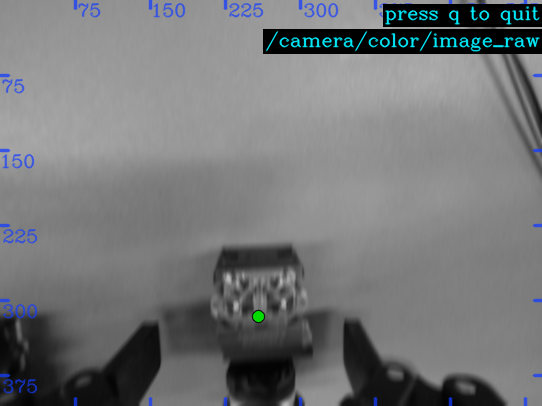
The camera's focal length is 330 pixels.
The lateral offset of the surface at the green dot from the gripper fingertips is 0.5 centimetres to the right.
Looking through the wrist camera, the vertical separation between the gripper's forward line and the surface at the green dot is 2.3 centimetres up.
